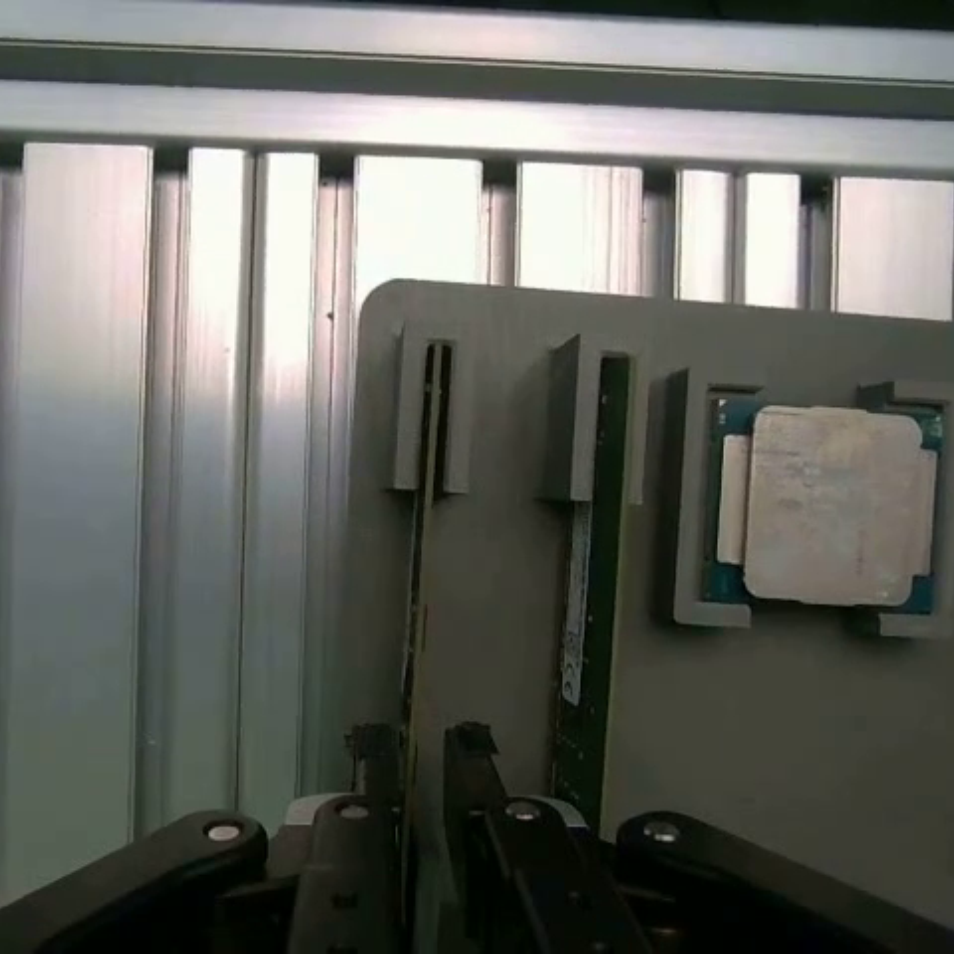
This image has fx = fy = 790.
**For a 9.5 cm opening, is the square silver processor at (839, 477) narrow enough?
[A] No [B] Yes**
B

